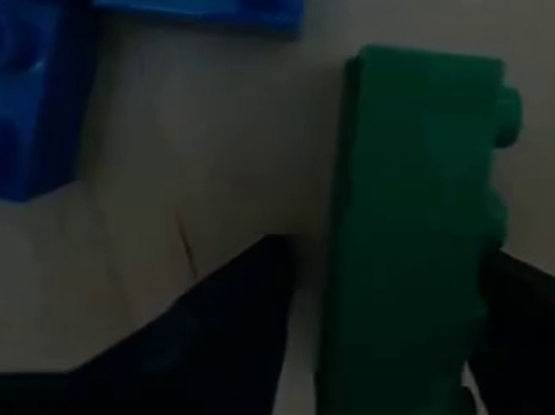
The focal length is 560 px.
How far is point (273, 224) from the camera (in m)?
0.105
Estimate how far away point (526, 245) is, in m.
0.108
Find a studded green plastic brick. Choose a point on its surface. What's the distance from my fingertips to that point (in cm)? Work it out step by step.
Where the fingertips would meet: at (376, 256), depth ~ 10.9 cm
Studded green plastic brick: at (430, 112), depth ~ 7.1 cm
Ahead = object depth - fingertip depth = 7.1 - 10.9 = -3.8 cm
Right of the fingertips ~ 0.3 cm
Down from the fingertips ~ -2.5 cm
Straight-line distance = sqrt(ahead**2 + right**2 + down**2) = sqrt((-3.8)**2 + 0.3**2 + (-2.5)**2) = 4.6 cm
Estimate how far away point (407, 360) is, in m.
0.074
